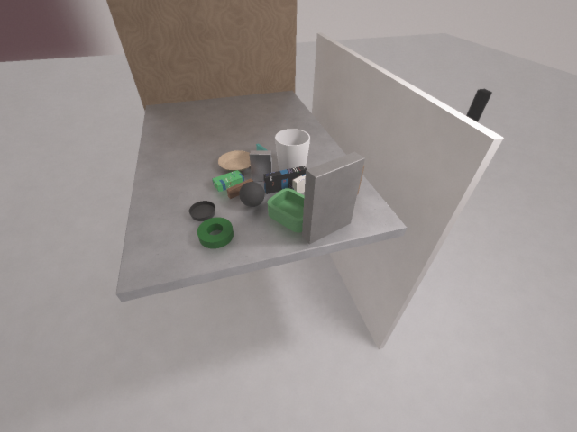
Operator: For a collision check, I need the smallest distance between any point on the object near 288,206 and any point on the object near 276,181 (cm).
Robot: 3.4
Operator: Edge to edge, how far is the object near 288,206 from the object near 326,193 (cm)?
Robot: 1.0
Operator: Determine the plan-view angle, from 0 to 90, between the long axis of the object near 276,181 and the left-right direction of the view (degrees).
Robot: 21
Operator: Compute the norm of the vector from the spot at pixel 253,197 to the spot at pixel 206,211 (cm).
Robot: 11.5
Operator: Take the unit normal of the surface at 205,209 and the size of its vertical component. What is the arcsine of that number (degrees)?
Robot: 89
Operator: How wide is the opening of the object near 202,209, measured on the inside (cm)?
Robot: 5.5
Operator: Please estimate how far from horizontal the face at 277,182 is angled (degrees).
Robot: 90
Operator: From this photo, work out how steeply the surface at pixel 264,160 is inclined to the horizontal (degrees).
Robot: 90
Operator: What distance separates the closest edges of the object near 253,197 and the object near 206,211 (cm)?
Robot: 5.7
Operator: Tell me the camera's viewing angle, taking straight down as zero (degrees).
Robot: 47
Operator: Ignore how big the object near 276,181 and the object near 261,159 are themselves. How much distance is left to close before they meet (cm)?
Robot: 2.8
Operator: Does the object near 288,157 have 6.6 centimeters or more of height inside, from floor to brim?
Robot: Yes
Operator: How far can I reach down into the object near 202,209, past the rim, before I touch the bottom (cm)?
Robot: 0.9
